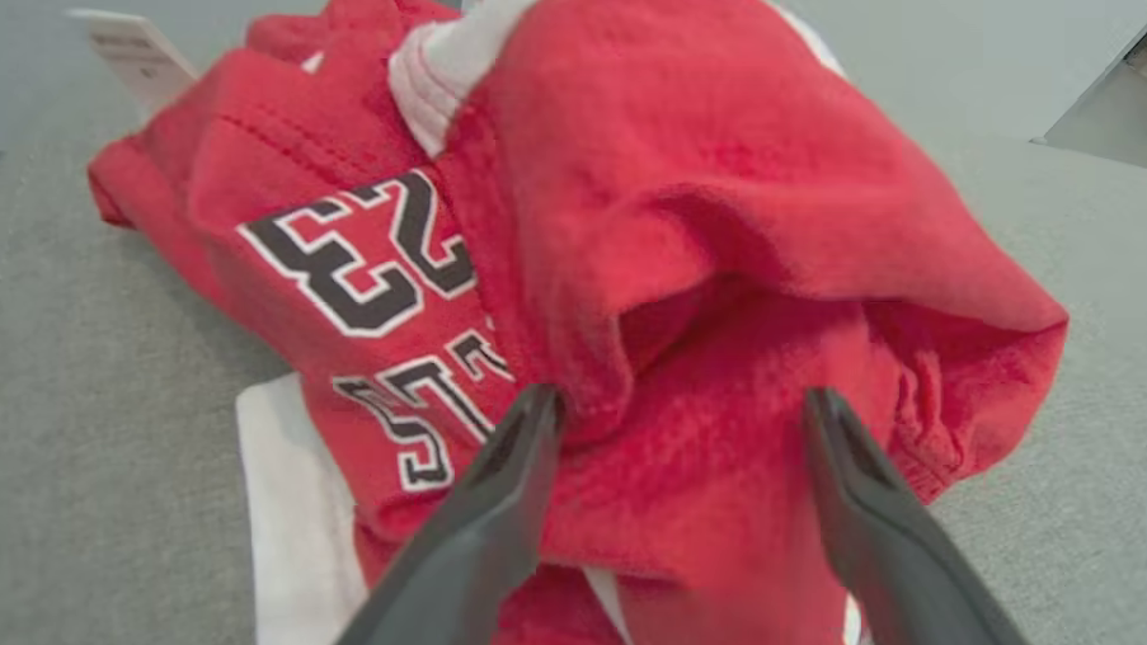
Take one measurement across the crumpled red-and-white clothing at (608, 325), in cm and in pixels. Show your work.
Physical span ≈ 15.7 cm
Edge pixels: (255, 638), (866, 98)
Apparent span = √((866 − 255)² + (638 − 98)²) = 815 px
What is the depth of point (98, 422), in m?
0.147
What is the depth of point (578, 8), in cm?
10.0
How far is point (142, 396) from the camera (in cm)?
15.1
